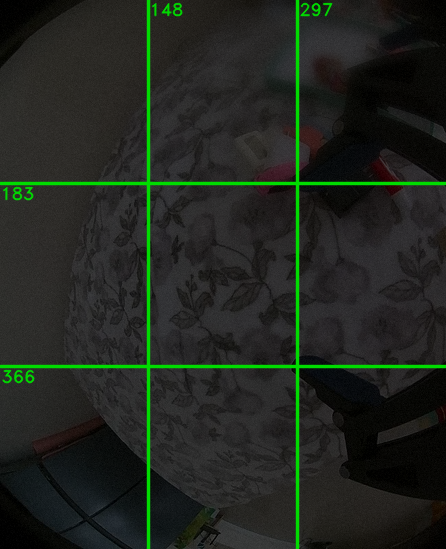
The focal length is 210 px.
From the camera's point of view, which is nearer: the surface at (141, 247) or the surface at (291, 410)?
surface at (291, 410)

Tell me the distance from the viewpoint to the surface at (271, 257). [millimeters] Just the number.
233

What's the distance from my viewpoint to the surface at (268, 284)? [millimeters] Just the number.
236

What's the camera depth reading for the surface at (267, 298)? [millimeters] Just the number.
237

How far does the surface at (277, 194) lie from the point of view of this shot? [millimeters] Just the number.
226

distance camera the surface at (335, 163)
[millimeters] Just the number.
77

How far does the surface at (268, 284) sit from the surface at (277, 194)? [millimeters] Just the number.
104

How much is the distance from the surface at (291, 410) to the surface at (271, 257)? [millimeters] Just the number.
198

